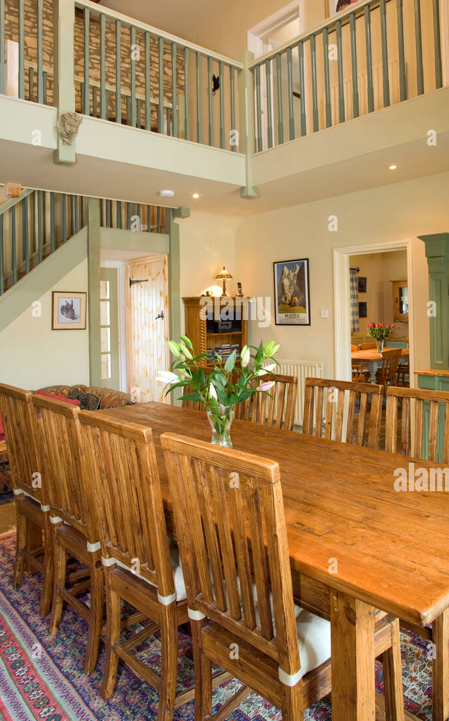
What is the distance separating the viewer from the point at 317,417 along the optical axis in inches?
109

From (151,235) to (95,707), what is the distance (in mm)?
5067

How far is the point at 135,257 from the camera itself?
6513 millimetres

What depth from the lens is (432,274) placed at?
13.2 ft

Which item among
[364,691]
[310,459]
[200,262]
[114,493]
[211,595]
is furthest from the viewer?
[200,262]

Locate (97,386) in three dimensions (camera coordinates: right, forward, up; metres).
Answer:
(-1.44, 5.53, -0.29)

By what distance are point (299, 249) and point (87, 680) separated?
15.9 feet

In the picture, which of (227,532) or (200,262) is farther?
(200,262)

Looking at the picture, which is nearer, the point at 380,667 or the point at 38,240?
the point at 380,667

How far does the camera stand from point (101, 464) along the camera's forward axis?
1780 mm

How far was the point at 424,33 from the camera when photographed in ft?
14.6

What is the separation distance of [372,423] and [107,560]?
4.58 ft

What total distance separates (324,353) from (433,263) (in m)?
1.87

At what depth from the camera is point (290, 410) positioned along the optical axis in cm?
288

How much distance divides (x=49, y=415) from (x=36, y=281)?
352 cm

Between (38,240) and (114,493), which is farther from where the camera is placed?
(38,240)

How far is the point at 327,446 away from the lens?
2.32m

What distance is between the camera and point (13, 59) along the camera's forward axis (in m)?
5.64

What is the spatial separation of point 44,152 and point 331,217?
3099 millimetres

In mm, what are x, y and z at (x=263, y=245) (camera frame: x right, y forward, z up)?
(515, 6291, 1510)

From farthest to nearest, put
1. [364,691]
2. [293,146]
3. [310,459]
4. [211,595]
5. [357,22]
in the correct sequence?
[357,22], [293,146], [310,459], [211,595], [364,691]

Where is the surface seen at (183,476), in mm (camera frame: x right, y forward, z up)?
(-117, 1398, -328)

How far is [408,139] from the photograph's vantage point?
348 cm
